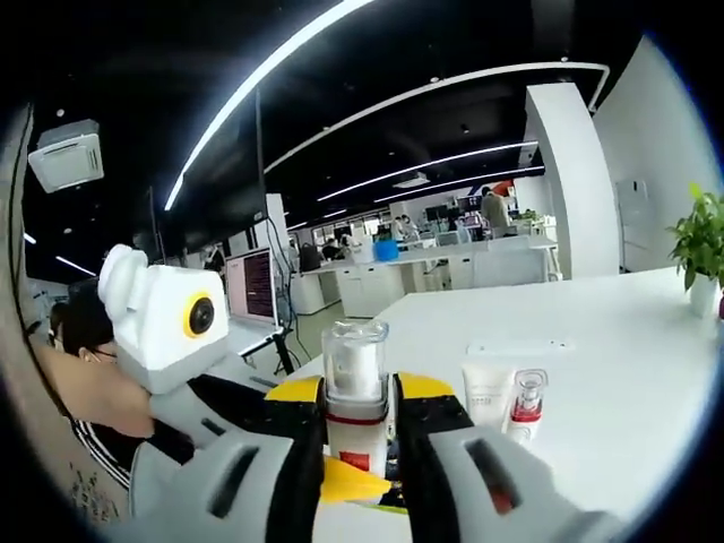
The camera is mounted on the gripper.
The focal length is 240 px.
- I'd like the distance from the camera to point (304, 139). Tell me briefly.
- From the lens, point (304, 139) is about 3.02 meters away.
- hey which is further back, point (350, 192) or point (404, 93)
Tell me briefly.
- Of point (350, 192) and point (404, 93), the one with the larger depth is point (350, 192).
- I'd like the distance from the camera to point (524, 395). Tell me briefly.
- Point (524, 395) appears at a camera distance of 0.18 meters.
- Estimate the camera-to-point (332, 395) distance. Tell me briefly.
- The depth of point (332, 395) is 0.10 meters.
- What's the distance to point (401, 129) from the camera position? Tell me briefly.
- Point (401, 129) is at a depth of 3.17 meters.
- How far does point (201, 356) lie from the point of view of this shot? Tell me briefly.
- In this image, the depth of point (201, 356) is roughly 0.12 meters.
